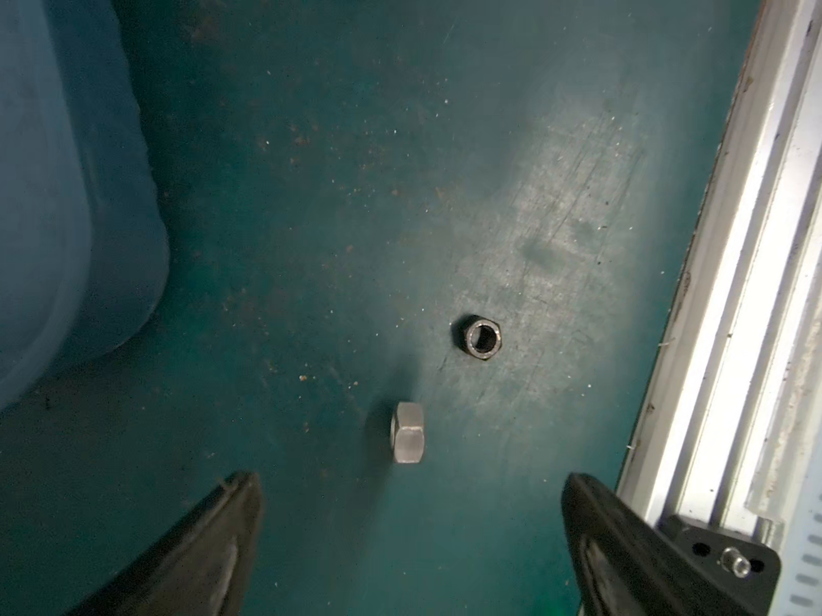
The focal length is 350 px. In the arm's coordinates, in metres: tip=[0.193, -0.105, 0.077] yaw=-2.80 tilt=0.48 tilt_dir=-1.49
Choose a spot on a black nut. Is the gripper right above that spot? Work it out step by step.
Black nut: pixel (479, 340)
Where the gripper would land: (397, 428)
Error right in the image ≈ 0.042 m
Error up in the image ≈ 0.031 m
Image right, in the arm's axes = (cos(yaw), sin(yaw)) = (cos(-2.80), sin(-2.80)) = (-0.942, -0.335)
Image up, in the arm's axes = (-sin(yaw), cos(yaw)) = (0.335, -0.942)
Move = error right × image right + error up × image up = 0.042 × (-0.942, -0.335) + 0.031 × (0.335, -0.942) = (-0.029, -0.043) m
Goal = tip + move = (0.193, -0.105) + (-0.029, -0.043) = (0.164, -0.148) m
Distance to move = √((-0.029)² + (-0.043)²) = 0.052 m
Lined up (within 0.02 m)? 0.052 ≥ 0.02, so no
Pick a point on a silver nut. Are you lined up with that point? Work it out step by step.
Silver nut: pixel (408, 440)
Where the gripper would land: (397, 428)
Error right in the image ≈ 0.005 m
Error up in the image ≈ -0.005 m
Image right, in the arm's axes = (cos(yaw), sin(yaw)) = (cos(-2.80), sin(-2.80)) = (-0.942, -0.335)
Image up, in the arm's axes = (-sin(yaw), cos(yaw)) = (0.335, -0.942)
Move = error right × image right + error up × image up = 0.005 × (-0.942, -0.335) + (-0.005) × (0.335, -0.942) = (-0.006, 0.003) m
Goal = tip + move = (0.193, -0.105) + (-0.006, 0.003) = (0.187, -0.102) m
Distance to move = √((-0.006)² + 0.003²) = 0.007 m
Lined up (within 0.02 m)? 0.007 < 0.02, so yes
